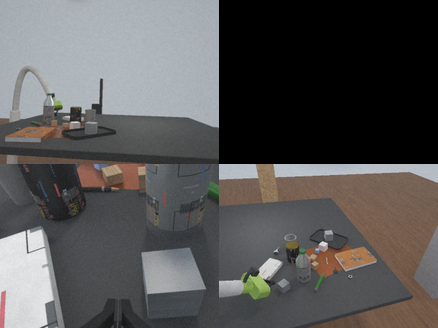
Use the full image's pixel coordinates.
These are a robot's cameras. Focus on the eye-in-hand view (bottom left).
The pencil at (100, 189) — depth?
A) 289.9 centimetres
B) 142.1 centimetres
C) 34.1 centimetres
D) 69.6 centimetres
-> C)
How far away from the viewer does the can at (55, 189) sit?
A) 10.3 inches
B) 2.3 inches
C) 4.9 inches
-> A)
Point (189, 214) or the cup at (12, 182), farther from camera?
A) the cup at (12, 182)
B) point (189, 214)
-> A)
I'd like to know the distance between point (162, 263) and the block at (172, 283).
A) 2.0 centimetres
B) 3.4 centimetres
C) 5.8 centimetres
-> A)
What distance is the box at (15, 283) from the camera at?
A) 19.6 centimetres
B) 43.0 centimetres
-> A)
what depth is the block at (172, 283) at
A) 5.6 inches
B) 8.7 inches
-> A)
